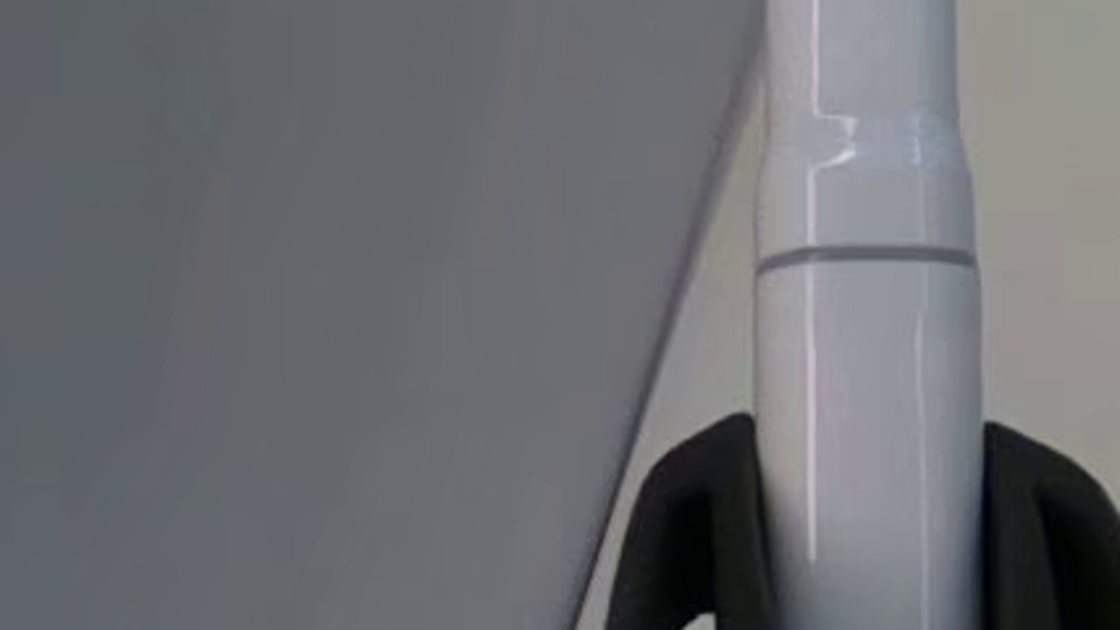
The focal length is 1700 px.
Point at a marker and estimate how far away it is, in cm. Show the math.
Location: (864, 206)
Edges: (766, 533), (976, 529)
Apparent size = √((976 − 766)² + (533 − 529)²) = 210 px
True size ≈ 1.4 cm
Depth = focal length × true size ÷ apparent size = 1700 × 1.4 ÷ 210 = 11.3 cm
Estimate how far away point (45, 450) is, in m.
0.340
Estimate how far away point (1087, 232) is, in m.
0.374
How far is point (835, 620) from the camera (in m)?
0.110
